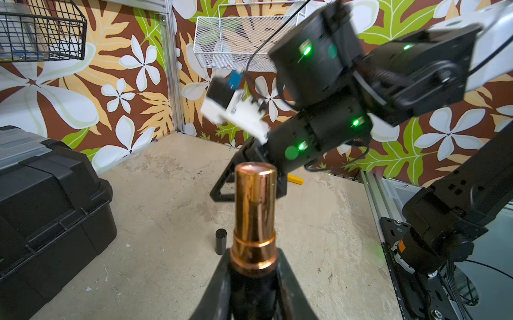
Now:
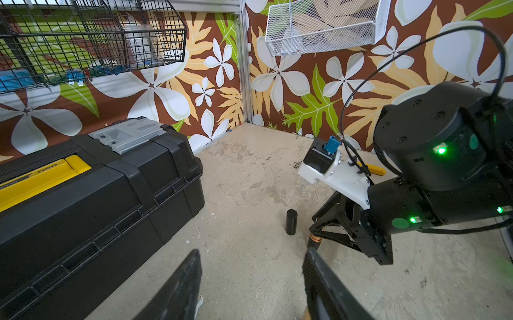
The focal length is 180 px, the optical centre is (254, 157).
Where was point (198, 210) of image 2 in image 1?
[106, 244]
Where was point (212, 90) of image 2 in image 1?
[132, 94]
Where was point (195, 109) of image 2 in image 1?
[107, 115]
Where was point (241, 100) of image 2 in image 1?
[170, 107]
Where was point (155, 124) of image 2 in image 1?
[33, 139]
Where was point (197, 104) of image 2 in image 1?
[110, 109]
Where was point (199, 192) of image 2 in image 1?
[108, 221]
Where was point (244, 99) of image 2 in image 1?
[173, 106]
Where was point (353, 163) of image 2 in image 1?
moved
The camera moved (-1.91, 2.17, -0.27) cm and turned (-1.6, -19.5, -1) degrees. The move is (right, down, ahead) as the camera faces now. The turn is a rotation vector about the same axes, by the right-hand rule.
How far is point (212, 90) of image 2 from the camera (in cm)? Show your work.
In image 1: (132, 94)
Lens distortion: small
Without the rotation = (132, 94) rotated by (1.6, 19.5, 1) degrees = (207, 97)
Parallax in y = 97 − 90 = 7 px, too small to triangulate
Estimated depth ≈ 65.9 cm
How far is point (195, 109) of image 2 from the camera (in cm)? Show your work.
In image 1: (107, 115)
Lens distortion: small
Without the rotation = (107, 115) rotated by (1.6, 19.5, 1) degrees = (189, 116)
Parallax in y = 116 − 109 = 7 px, too small to triangulate
Estimated depth ≈ 62.0 cm
